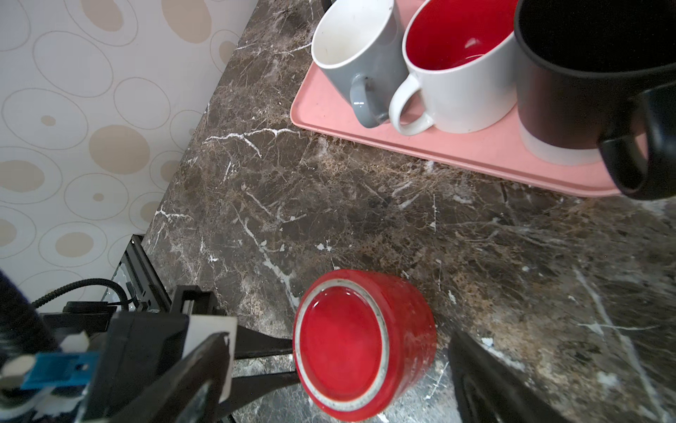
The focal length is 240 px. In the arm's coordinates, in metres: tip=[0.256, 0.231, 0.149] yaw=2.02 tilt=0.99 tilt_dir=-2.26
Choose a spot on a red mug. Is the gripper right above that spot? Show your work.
Red mug: pixel (364, 332)
Spot straight below the gripper: (384, 334)
Gap right in the image ≈ -0.013 m
Gap up in the image ≈ 0.001 m
Image right, in the arm's axes = (cos(yaw), sin(yaw)) = (cos(2.02), sin(2.02)) = (-0.434, 0.901)
Image up, in the arm's axes = (-sin(yaw), cos(yaw)) = (-0.901, -0.434)
Move = gap right × image right + gap up × image up = -0.013 × (-0.434, 0.901) + 0.001 × (-0.901, -0.434) = (0.005, -0.012) m
Goal = tip + move = (0.256, 0.231) + (0.005, -0.012) = (0.261, 0.219) m
Distance to move = √(0.005² + (-0.012)²) = 0.013 m
Lined up (within 0.02 m)? 0.013 < 0.02, so yes
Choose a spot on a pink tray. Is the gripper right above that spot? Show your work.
Pink tray: pixel (489, 152)
Spot straight below the gripper: (384, 334)
Gap right in the image ≈ 0.080 m
Gap up in the image ≈ 0.134 m
Image right, in the arm's axes = (cos(yaw), sin(yaw)) = (cos(2.02), sin(2.02)) = (-0.434, 0.901)
Image up, in the arm's axes = (-sin(yaw), cos(yaw)) = (-0.901, -0.434)
Move = gap right × image right + gap up × image up = 0.080 × (-0.434, 0.901) + 0.134 × (-0.901, -0.434) = (-0.155, 0.014) m
Goal = tip + move = (0.256, 0.231) + (-0.155, 0.014) = (0.101, 0.245) m
Distance to move = √((-0.155)² + 0.014²) = 0.156 m
Lined up (within 0.02 m)? 0.156 ≥ 0.02, so no
